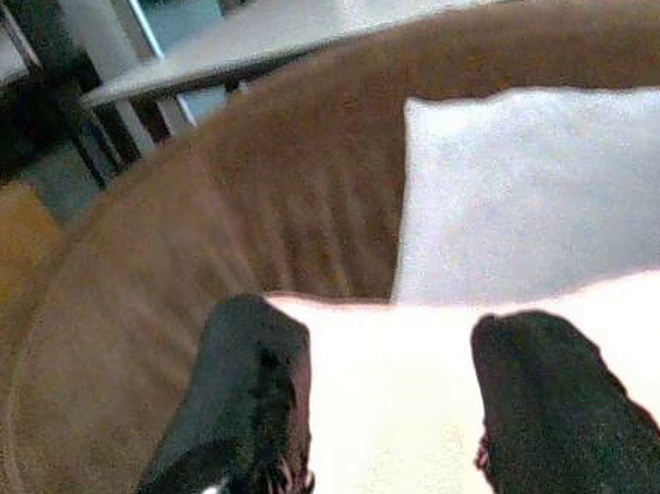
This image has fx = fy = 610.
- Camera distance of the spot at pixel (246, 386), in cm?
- I'd estimate 6.9cm.
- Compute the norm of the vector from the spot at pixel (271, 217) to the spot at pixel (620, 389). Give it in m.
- Straight line: 0.539m.
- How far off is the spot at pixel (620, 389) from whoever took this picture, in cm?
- I'd estimate 7.2cm.
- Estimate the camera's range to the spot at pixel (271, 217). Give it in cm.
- Somewhere near 60.1cm.
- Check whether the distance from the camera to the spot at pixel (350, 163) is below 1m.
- yes
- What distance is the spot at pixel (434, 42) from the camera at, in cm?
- Estimated at 56.0cm.
